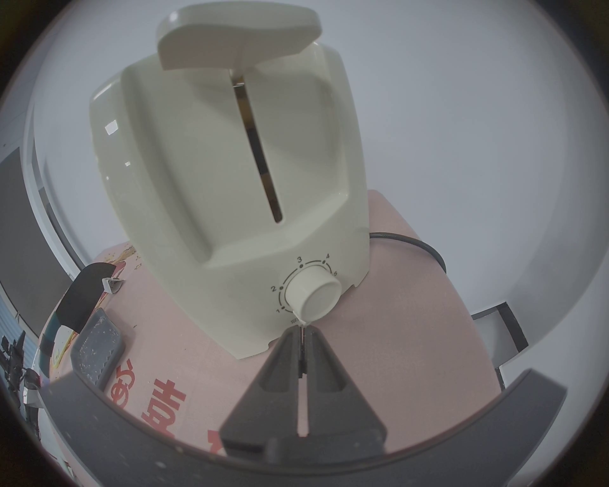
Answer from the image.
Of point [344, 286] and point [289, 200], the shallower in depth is point [289, 200].
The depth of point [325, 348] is 6.9 cm.
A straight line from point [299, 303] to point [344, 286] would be 5.0 cm long.
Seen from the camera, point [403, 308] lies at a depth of 10.6 cm.
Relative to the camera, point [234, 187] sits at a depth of 6.0 cm.
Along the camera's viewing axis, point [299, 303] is 7.6 cm out.
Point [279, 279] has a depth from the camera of 7.8 cm.
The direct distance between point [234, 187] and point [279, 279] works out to 4.6 cm.
